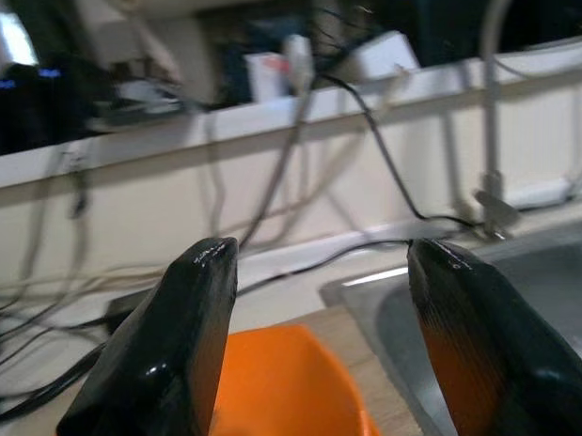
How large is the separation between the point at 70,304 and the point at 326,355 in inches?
16.31

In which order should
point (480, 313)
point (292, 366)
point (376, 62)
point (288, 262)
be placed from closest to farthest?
point (480, 313)
point (292, 366)
point (376, 62)
point (288, 262)

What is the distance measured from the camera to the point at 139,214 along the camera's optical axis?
1.647 ft

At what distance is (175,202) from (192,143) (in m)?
0.086

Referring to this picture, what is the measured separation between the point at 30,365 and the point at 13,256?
5.61 inches

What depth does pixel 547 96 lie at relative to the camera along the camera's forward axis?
54.1cm

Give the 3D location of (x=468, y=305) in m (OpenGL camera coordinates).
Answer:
(0.033, -0.016, -0.071)

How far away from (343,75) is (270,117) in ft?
0.351

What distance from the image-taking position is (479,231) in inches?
20.82

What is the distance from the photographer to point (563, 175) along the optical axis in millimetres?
581

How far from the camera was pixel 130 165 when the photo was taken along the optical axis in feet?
1.596

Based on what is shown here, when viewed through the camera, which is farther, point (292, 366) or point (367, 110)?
point (367, 110)

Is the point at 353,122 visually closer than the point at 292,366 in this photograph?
No

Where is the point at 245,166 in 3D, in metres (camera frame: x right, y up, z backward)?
(-0.059, 0.067, -0.501)

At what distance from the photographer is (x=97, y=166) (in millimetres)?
464

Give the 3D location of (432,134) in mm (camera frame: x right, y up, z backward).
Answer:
(196, 116, -532)

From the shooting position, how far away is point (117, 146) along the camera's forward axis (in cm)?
45.8

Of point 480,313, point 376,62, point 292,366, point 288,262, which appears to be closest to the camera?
point 480,313

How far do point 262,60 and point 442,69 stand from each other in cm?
23.2

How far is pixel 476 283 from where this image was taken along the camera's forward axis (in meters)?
0.073

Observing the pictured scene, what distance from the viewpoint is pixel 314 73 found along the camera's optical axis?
0.475m

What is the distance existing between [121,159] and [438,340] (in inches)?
18.00

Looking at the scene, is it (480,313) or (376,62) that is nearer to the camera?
(480,313)
